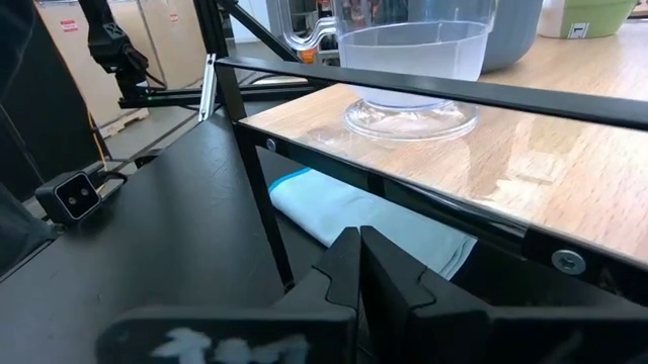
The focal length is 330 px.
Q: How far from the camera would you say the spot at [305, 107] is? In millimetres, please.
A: 198 millimetres
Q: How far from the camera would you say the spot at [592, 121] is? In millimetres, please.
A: 66 millimetres
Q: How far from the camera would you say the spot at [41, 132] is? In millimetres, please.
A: 2078 millimetres
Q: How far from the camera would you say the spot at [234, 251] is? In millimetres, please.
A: 310 millimetres
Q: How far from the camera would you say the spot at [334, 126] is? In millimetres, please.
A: 167 millimetres
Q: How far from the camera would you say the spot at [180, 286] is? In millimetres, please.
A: 277 millimetres
